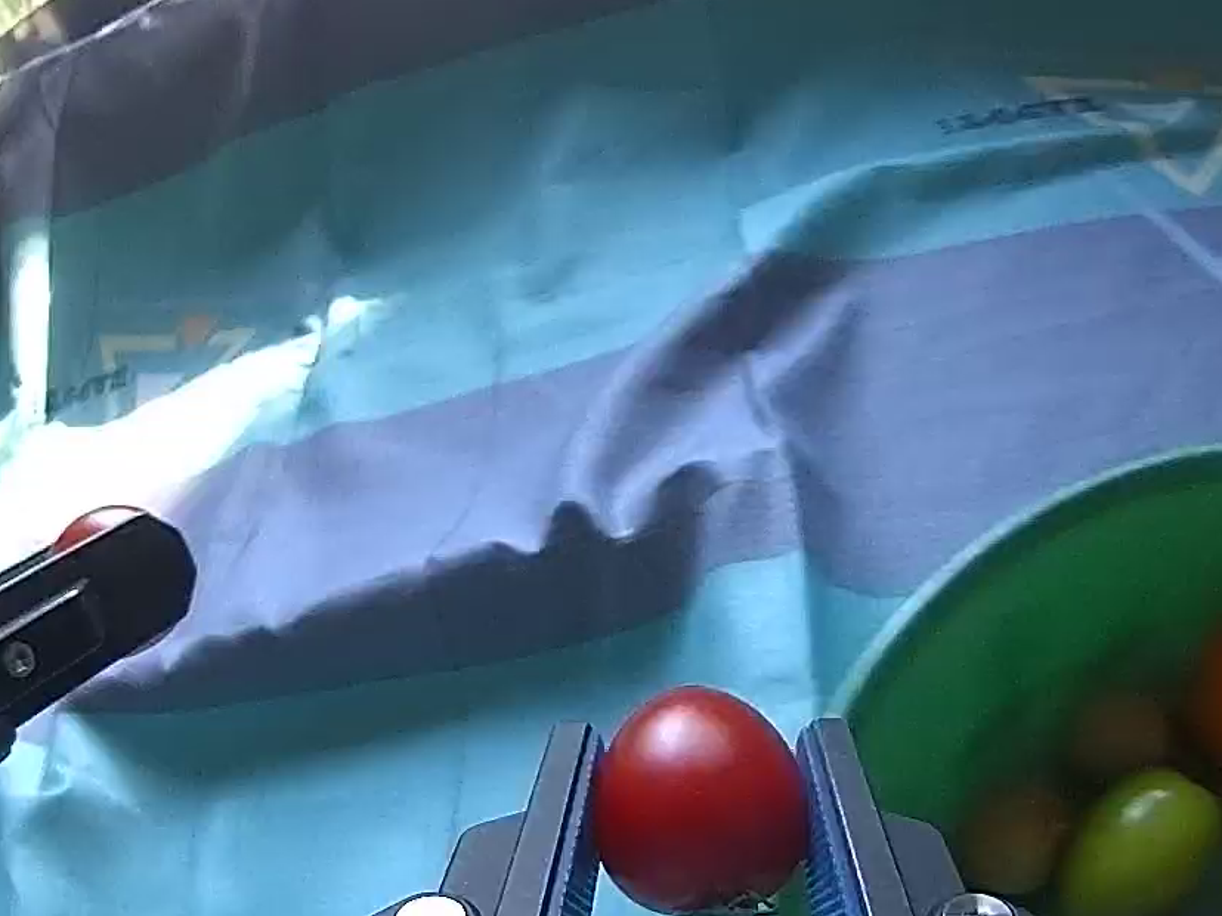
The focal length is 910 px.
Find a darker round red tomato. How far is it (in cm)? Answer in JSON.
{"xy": [701, 789], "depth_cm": 10.4}
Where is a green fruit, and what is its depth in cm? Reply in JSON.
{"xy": [1144, 842], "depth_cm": 17.2}
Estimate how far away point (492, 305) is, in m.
0.425
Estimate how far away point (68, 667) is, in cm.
9.9
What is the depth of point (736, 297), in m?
0.343
